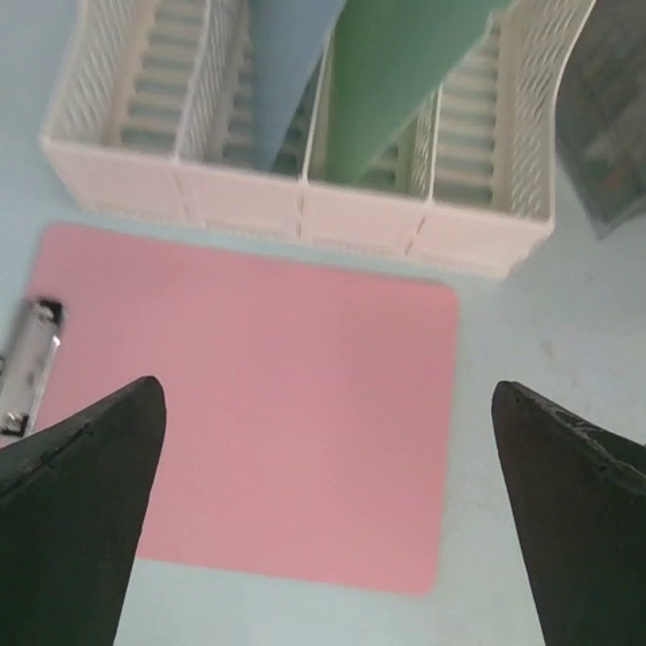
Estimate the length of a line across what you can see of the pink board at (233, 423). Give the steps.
Real span ≈ 21.8 cm
Endpoints: (213, 567), (257, 257)
Apparent span = √((257 - 213)² + (567 - 257)²) = 313 px
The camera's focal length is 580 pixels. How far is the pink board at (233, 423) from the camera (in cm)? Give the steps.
Depth = focal length · real span / apparent span = 580 · 21.8 / 313 = 40.4 cm
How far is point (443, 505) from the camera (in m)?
0.399
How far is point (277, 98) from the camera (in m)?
0.401
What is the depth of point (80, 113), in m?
0.392
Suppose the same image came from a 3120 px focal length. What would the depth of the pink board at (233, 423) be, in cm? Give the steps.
Depth = focal length · real span / apparent span = 3120 · 21.8 / 313 = 217.3 cm
